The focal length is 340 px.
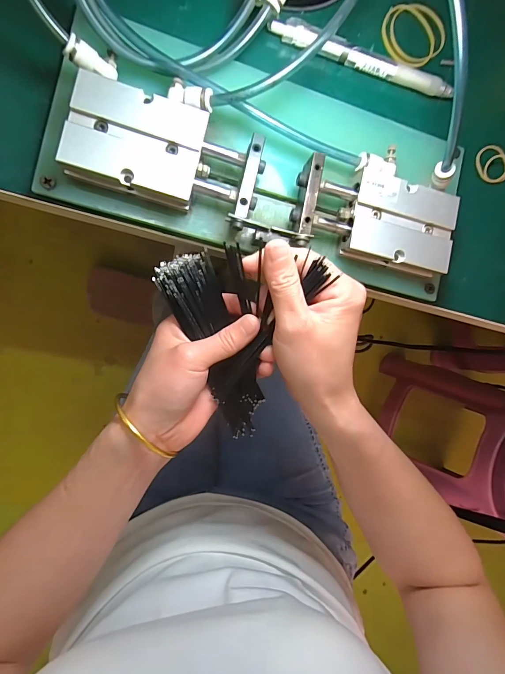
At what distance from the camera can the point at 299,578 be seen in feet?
1.052

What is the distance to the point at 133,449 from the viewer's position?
0.223 meters

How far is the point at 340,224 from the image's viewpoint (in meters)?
0.225

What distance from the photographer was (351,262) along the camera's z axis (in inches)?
9.62

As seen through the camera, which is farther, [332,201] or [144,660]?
[332,201]

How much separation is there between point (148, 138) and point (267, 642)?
0.968 ft

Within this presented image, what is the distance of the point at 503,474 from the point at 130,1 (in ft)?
2.754

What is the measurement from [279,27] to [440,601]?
1.373ft

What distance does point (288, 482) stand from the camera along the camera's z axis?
1.455 feet

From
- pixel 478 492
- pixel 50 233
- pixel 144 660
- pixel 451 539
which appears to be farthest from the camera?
pixel 50 233

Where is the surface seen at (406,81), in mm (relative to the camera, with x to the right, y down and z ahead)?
(114, -190, 256)

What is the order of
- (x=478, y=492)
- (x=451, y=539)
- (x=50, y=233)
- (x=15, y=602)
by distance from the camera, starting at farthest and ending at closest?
(x=50, y=233)
(x=478, y=492)
(x=451, y=539)
(x=15, y=602)

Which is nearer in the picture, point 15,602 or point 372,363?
point 15,602

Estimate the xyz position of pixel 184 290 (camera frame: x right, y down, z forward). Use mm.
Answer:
(-45, -31, 231)

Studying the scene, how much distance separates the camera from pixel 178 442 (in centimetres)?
23.4

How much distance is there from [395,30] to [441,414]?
113.8 cm

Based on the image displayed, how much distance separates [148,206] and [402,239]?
0.168m

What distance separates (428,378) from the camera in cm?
89.4

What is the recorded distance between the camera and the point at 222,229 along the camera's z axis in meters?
0.226

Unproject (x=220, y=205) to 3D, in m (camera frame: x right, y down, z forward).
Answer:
(-0.021, -0.087, 0.227)

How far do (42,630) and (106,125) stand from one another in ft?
1.088

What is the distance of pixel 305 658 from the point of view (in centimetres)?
18.6
